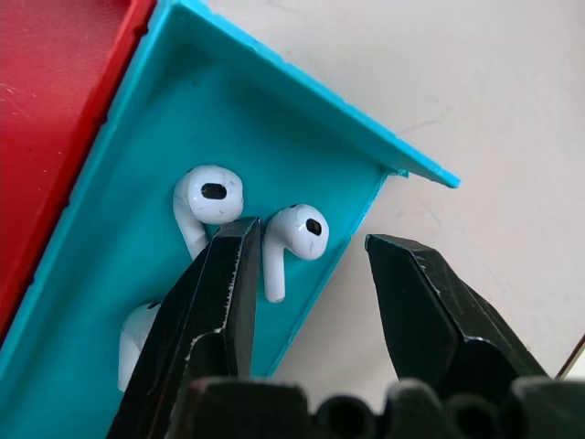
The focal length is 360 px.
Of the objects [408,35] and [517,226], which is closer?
[408,35]

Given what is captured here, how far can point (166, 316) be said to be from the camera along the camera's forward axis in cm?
6.4

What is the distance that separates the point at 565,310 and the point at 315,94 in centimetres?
16.1

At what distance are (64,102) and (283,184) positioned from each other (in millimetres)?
58

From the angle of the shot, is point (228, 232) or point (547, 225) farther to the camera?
point (547, 225)

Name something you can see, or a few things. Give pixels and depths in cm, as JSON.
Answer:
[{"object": "blue tray", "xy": [101, 275], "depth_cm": 9.5}]

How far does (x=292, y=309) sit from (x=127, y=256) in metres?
0.052

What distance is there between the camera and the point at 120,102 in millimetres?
64

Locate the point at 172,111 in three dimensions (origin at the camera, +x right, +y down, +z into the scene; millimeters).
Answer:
(-29, -28, 90)

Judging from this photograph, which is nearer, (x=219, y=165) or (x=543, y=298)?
(x=219, y=165)

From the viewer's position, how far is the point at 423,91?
0.117 m

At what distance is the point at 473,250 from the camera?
137 millimetres

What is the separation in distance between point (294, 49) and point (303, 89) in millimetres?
33

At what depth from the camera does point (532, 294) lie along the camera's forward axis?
0.151m

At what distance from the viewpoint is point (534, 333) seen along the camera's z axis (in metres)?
0.156

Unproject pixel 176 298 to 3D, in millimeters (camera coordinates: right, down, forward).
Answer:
(-20, 14, 67)

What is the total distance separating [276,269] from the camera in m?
0.105

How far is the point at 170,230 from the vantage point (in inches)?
3.86
